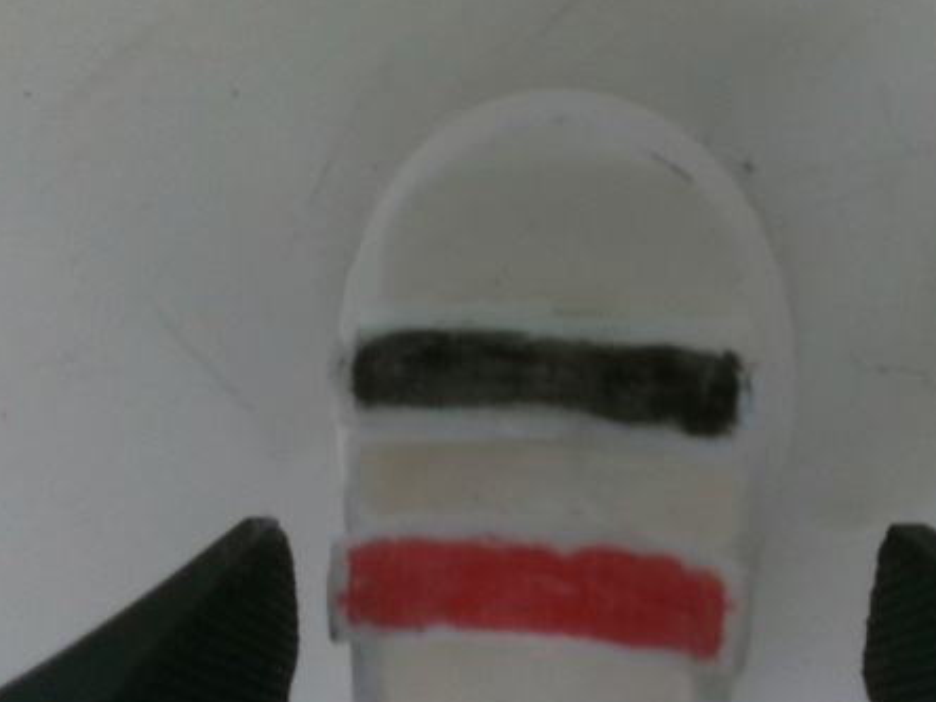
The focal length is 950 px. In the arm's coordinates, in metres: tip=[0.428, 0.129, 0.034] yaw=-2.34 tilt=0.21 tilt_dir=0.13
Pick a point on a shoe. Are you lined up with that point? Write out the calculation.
Shoe: pixel (540, 454)
Going straight down, the gripper lands at: (582, 589)
Offset right in the image ≈ -0.004 m
Offset up in the image ≈ 0.021 m
Image right, in the arm's axes = (cos(yaw), sin(yaw)) = (cos(-2.34), sin(-2.34)) = (-0.696, -0.718)
Image up, in the arm's axes = (-sin(yaw), cos(yaw)) = (0.718, -0.696)
Move = offset right × image right + offset up × image up = -0.004 × (-0.696, -0.718) + 0.021 × (0.718, -0.696) = (0.018, -0.012) m
New position = tip + move = (0.428, 0.129) + (0.018, -0.012) = (0.446, 0.117) m
Distance to move = √(0.018² + (-0.012)²) = 0.022 m
Lined up (within 0.02 m)? 0.022 ≥ 0.02, so no
